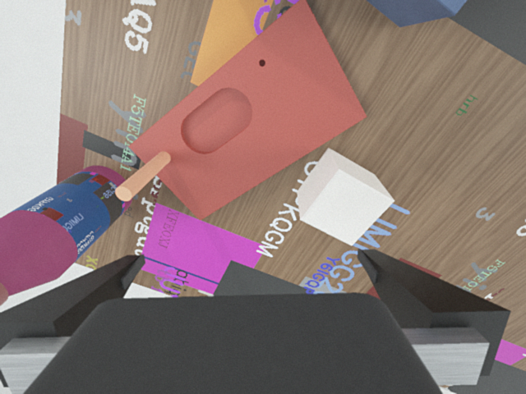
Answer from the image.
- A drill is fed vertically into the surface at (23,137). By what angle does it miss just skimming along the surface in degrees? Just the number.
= 90
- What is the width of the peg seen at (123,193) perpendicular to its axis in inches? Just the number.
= 0.4
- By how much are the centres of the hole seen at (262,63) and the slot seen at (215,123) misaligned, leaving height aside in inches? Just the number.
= 2.3
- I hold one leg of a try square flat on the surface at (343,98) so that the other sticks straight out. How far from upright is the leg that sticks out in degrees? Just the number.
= 0
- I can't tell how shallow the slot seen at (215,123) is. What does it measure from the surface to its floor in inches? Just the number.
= 0.2
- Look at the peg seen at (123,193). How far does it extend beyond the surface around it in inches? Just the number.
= 2.7
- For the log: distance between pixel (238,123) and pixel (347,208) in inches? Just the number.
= 4.4
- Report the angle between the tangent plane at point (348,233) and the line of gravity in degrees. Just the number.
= 90
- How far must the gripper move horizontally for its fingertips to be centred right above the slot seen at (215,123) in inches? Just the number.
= 2.0
